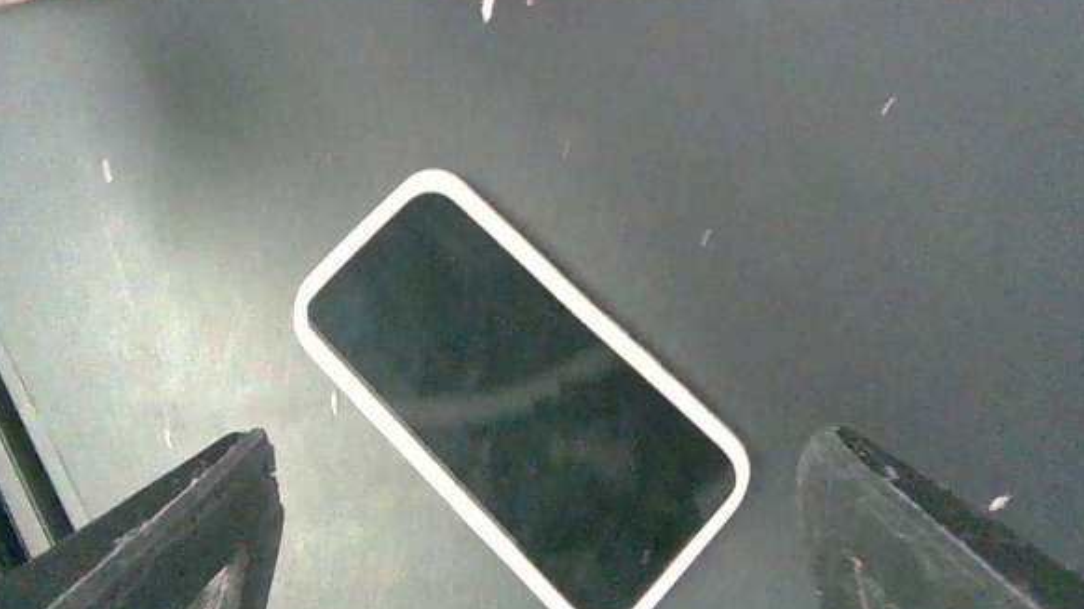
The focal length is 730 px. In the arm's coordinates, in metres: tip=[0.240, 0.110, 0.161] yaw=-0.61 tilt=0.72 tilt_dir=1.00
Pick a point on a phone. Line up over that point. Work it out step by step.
Phone: pixel (546, 425)
Where the gripper would land: (555, 434)
Gap right in the picture ≈ -0.002 m
Gap up in the picture ≈ 0.003 m
Picture right, in the arm's axes = (cos(yaw), sin(yaw)) = (cos(-0.61), sin(-0.61)) = (0.820, -0.573)
Picture up, in the arm's axes = (-sin(yaw), cos(yaw)) = (0.573, 0.820)
Move = gap right · picture right + gap up · picture up = -0.002 · (0.820, -0.573) + 0.003 · (0.573, 0.820) = (0.000, 0.004) m
Goal = tip + move = (0.240, 0.110) + (0.000, 0.004) = (0.240, 0.114) m
Length of the move = √(0.000² + 0.004²) = 0.004 m
Lined up to begin with (within 0.02 m)? 0.004 < 0.02, so yes
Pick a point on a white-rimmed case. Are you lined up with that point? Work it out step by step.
White-rimmed case: pixel (425, 183)
Where the gripper would land: (555, 434)
Gap right in the picture ≈ -0.045 m
Gap up in the picture ≈ 0.087 m
Picture right, in the arm's axes = (cos(yaw), sin(yaw)) = (cos(-0.61), sin(-0.61)) = (0.820, -0.573)
Picture up, in the arm's axes = (-sin(yaw), cos(yaw)) = (0.573, 0.820)
Move = gap right · picture right + gap up · picture up = -0.045 · (0.820, -0.573) + 0.087 · (0.573, 0.820) = (0.013, 0.097) m
Goal = tip + move = (0.240, 0.110) + (0.013, 0.097) = (0.253, 0.207) m
Length of the move = √(0.013² + 0.097²) = 0.098 m
Lined up (within 0.02 m)? 0.098 ≥ 0.02, so no
